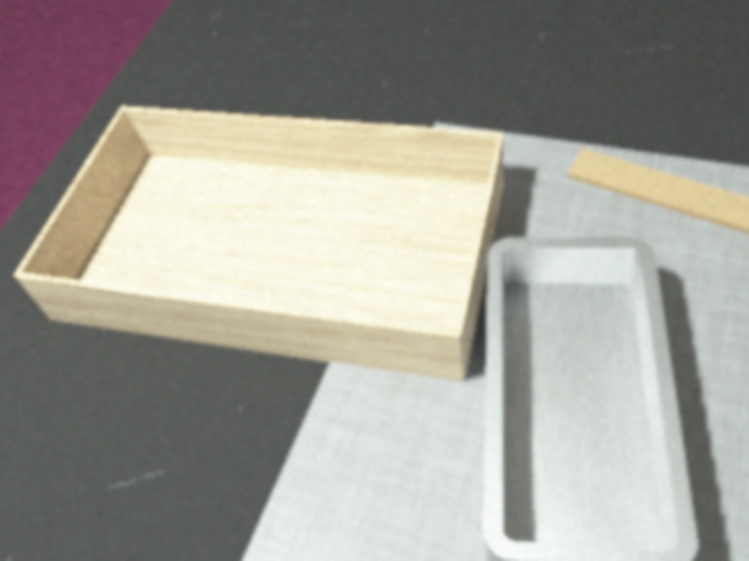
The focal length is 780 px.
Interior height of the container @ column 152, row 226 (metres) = 0.04
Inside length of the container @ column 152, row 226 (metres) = 0.24
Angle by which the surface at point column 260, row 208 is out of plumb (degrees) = 90
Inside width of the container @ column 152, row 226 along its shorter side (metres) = 0.13
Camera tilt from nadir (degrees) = 37
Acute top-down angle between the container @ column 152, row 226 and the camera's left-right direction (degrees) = 14
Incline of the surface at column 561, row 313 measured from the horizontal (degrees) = 0
